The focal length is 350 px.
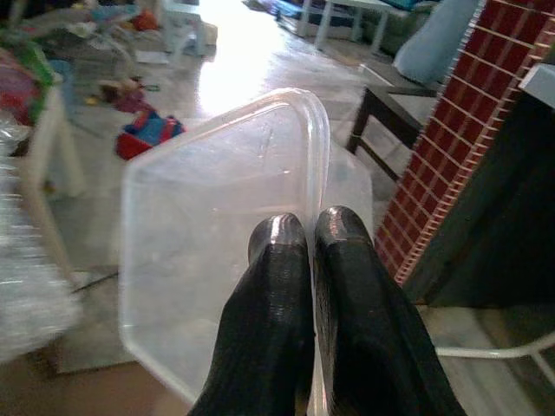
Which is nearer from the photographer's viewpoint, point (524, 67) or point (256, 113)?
point (256, 113)

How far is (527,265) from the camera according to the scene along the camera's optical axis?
95.1cm

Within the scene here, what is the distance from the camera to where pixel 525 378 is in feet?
2.968

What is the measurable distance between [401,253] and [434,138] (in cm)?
30.3

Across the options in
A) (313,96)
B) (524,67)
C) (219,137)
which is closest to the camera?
(313,96)

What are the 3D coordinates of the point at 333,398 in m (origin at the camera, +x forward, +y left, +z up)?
(0.064, -0.010, -0.035)

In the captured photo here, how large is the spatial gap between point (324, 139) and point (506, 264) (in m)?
1.033

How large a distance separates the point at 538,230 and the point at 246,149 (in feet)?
3.232

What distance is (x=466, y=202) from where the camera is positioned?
76.7cm

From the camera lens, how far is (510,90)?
1.997 feet

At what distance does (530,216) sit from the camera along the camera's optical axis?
2.716 feet

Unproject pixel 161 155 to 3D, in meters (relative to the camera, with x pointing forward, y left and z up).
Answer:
(0.158, 0.052, 0.021)

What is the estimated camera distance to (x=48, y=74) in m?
0.897

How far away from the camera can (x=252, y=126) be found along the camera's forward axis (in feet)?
0.425

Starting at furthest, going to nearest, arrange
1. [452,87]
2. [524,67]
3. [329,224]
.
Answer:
[452,87]
[524,67]
[329,224]

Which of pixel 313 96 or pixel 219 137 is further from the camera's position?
pixel 219 137

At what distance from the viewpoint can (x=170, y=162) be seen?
6.28 inches

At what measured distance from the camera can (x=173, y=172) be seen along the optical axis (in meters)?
0.164

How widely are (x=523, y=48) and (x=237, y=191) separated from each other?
2.157 feet

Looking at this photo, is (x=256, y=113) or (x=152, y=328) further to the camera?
(x=152, y=328)

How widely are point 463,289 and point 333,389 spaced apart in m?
1.065

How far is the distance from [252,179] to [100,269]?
0.952m

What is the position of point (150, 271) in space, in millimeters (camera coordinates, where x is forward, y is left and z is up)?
(174, 63, -34)
